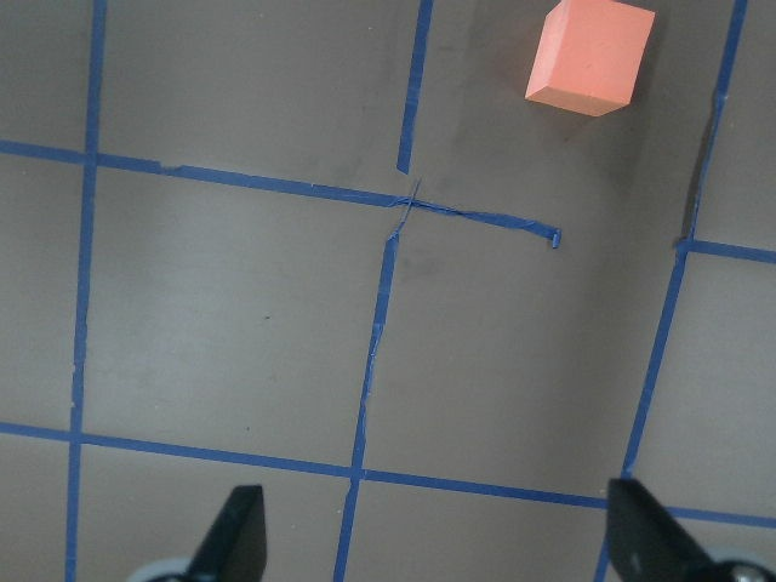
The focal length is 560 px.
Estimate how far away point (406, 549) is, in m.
0.514
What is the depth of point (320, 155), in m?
0.443
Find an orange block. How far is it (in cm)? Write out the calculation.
Pixel: (594, 39)
Endpoints: (539, 42), (638, 68)
Apparent size = √((638 − 539)² + (68 − 42)²) = 102 px
Actual size ≈ 7.4 cm
Depth = focal length × actual size ÷ apparent size = 560 × 7.4 ÷ 102 = 40.6 cm
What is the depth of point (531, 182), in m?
0.450
